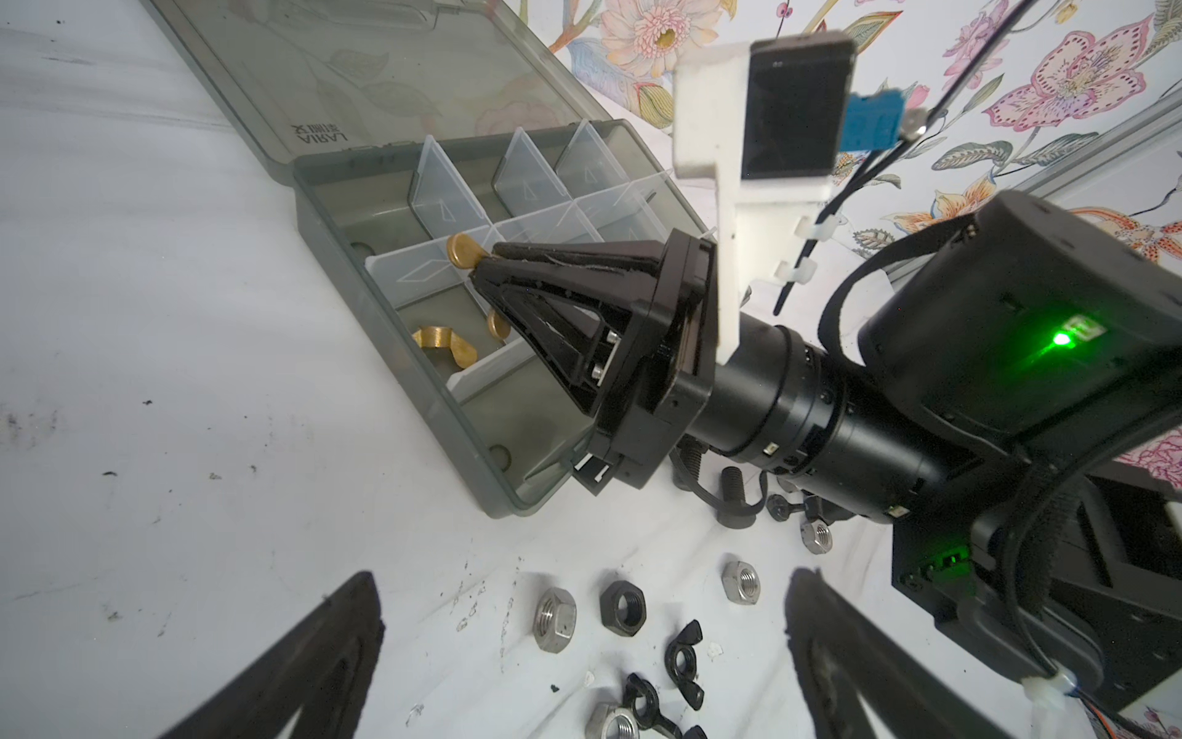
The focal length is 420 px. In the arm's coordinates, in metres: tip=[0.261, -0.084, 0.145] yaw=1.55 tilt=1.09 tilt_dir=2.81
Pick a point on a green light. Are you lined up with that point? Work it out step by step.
Green light: pixel (1062, 337)
Where the gripper would land if lowered straight down: (433, 612)
Offset right in the image ~ 0.106 m
Offset up in the image ~ 0.055 m
Image right, in the arm's axes = (cos(yaw), sin(yaw)) = (cos(1.55), sin(1.55)) = (0.021, 1.000)
Image up, in the arm's axes = (-sin(yaw), cos(yaw)) = (-1.000, 0.021)
Move = offset right * image right + offset up * image up = 0.106 * (0.021, 1.000) + 0.055 * (-1.000, 0.021) = (-0.053, 0.107) m
Target = tip + move = (0.261, -0.084) + (-0.053, 0.107) = (0.208, 0.023) m
Length of the move = sqrt((-0.053)**2 + 0.107**2) = 0.119 m
Lined up (within 0.02 m)? 0.119 >= 0.02, so no
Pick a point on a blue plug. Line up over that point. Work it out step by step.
Blue plug: pixel (876, 125)
Where the gripper would land if lowered straight down: (433, 612)
Offset right in the image ~ 0.055 m
Offset up in the image ~ 0.107 m
Image right, in the arm's axes = (cos(yaw), sin(yaw)) = (cos(1.55), sin(1.55)) = (0.021, 1.000)
Image up, in the arm's axes = (-sin(yaw), cos(yaw)) = (-1.000, 0.021)
Move = offset right * image right + offset up * image up = 0.055 * (0.021, 1.000) + 0.107 * (-1.000, 0.021) = (-0.106, 0.057) m
Target = tip + move = (0.261, -0.084) + (-0.106, 0.057) = (0.155, -0.027) m
Length of the move = sqrt((-0.106)**2 + 0.057**2) = 0.120 m
Already lined up (within 0.02 m)? 0.120 >= 0.02, so no
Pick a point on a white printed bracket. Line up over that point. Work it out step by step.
White printed bracket: pixel (736, 191)
Where the gripper would land if lowered straight down: (433, 612)
Offset right in the image ~ 0.028 m
Offset up in the image ~ 0.098 m
Image right, in the arm's axes = (cos(yaw), sin(yaw)) = (cos(1.55), sin(1.55)) = (0.021, 1.000)
Image up, in the arm's axes = (-sin(yaw), cos(yaw)) = (-1.000, 0.021)
Move = offset right * image right + offset up * image up = 0.028 * (0.021, 1.000) + 0.098 * (-1.000, 0.021) = (-0.097, 0.030) m
Target = tip + move = (0.261, -0.084) + (-0.097, 0.030) = (0.164, -0.054) m
Length of the move = sqrt((-0.097)**2 + 0.030**2) = 0.102 m
Already lined up (within 0.02 m)? 0.102 >= 0.02, so no
